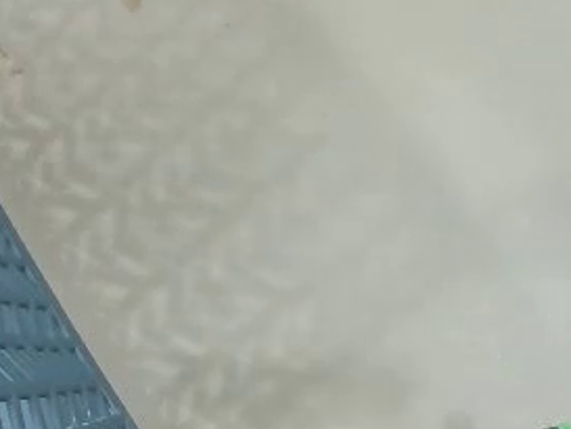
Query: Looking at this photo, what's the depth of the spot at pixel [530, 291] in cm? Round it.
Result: 24
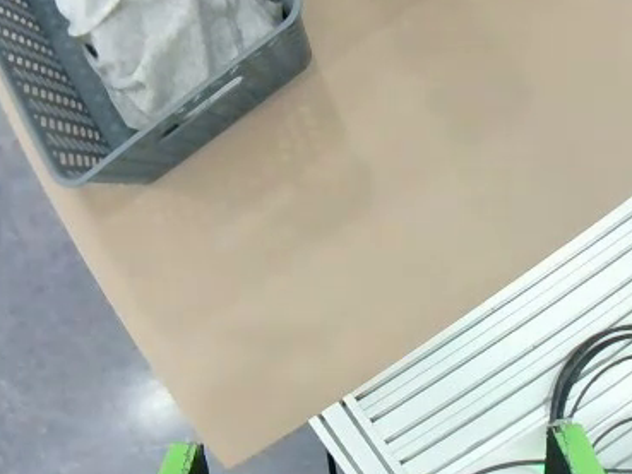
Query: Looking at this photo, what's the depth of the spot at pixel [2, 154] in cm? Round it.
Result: 155
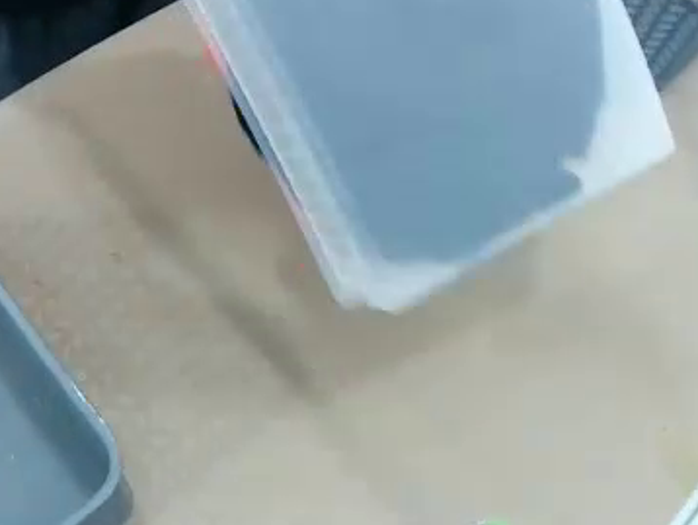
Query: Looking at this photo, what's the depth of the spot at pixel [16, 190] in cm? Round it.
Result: 49
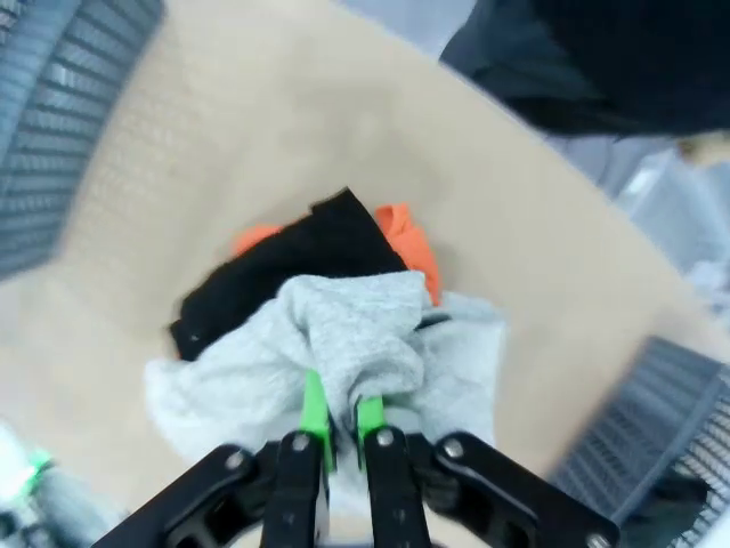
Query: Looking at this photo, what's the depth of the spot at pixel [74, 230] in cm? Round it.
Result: 33
